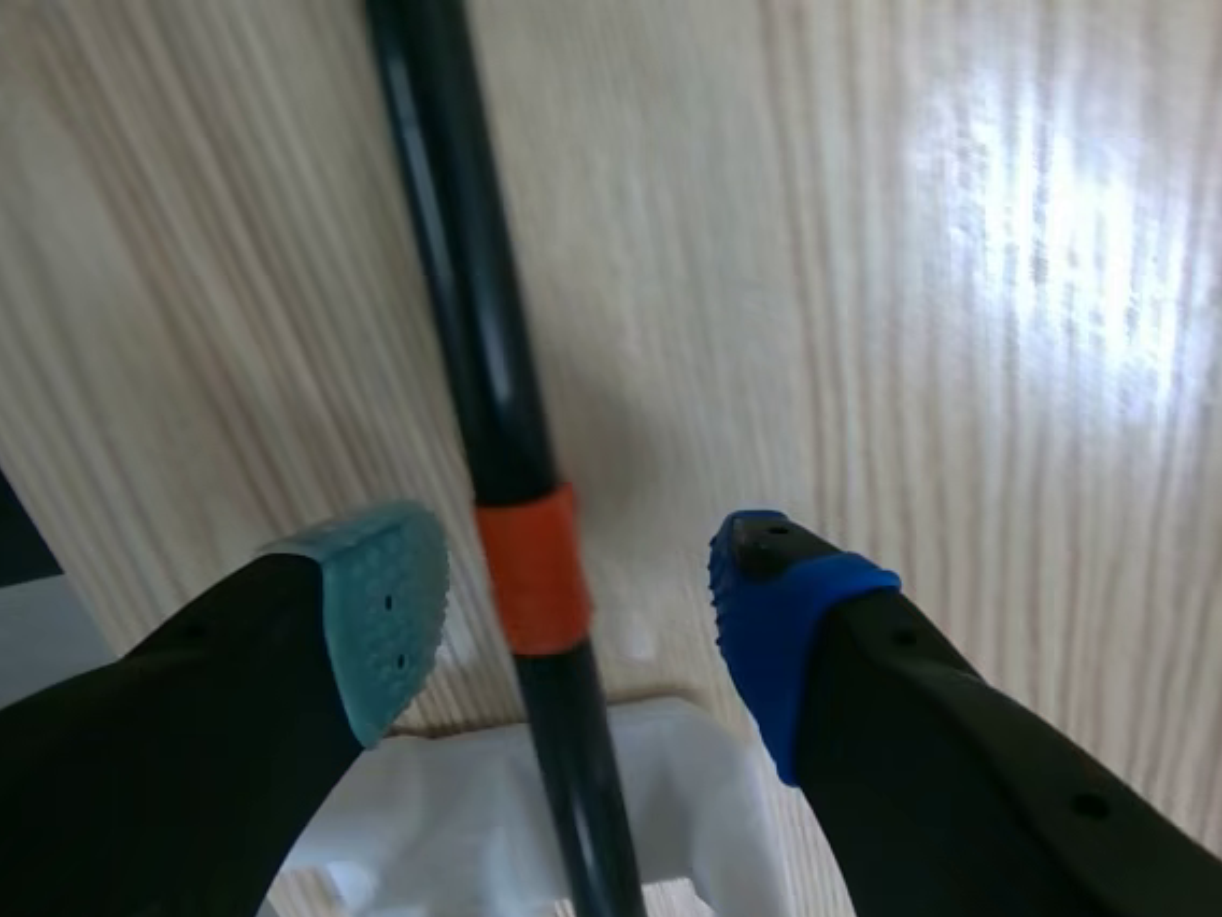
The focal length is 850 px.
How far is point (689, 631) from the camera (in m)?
0.146
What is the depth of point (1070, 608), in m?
0.145
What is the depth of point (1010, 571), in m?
0.141
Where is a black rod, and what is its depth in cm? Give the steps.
Position in the image: (480, 347)
Opposite edges: (476, 525), (571, 504)
Span in the image = √((571 - 476)² + (525 - 504)²) = 97 px
Actual span ≈ 1.2 cm
Distance = focal length × actual span / span in the image = 850 × 1.2 / 97 = 10.5 cm
